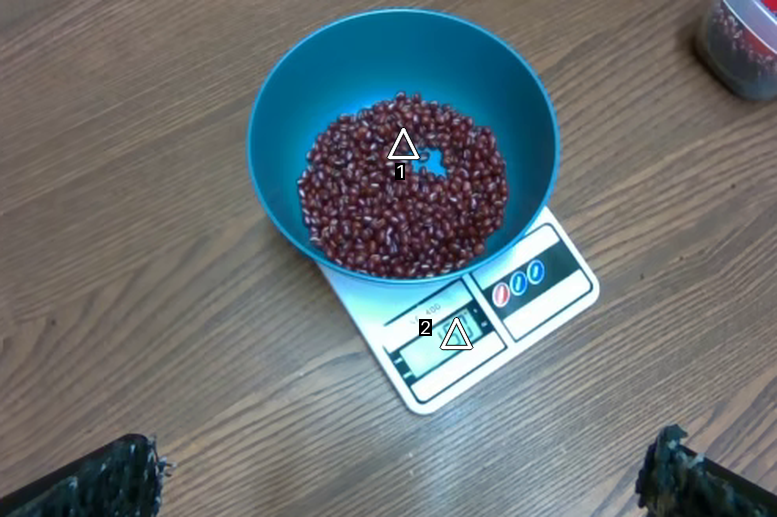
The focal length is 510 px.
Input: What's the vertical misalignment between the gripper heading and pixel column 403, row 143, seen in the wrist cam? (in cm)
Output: up 0.7 cm
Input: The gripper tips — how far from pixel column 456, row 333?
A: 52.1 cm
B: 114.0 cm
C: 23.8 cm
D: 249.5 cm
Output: C
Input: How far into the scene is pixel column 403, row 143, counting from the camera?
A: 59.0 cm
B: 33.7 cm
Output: B
